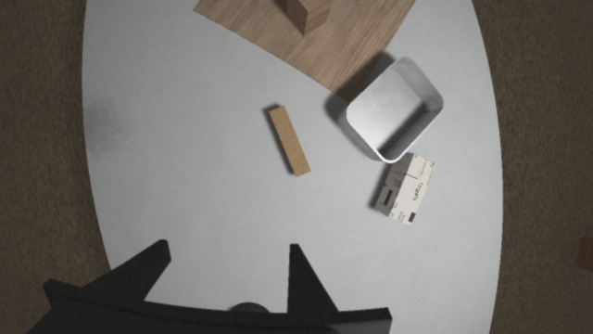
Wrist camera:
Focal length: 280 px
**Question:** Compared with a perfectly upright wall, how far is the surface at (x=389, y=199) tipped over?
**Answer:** approx. 0 deg

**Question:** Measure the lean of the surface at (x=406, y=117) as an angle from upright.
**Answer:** approx. 90 deg

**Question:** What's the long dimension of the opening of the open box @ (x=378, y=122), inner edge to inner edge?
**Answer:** approx. 0.145 m

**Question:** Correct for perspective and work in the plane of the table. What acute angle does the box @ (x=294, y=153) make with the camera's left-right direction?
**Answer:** approx. 68 deg

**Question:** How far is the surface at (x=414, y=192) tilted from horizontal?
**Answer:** approx. 0 deg

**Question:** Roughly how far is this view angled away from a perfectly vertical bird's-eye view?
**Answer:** approx. 5 deg

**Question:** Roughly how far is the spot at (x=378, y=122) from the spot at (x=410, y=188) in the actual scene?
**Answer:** approx. 0.129 m

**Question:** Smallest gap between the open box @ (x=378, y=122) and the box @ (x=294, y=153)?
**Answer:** approx. 0.074 m

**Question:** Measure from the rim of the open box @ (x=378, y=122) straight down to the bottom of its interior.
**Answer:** approx. 0.068 m

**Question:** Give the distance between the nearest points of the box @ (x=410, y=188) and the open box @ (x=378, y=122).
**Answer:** approx. 0.011 m

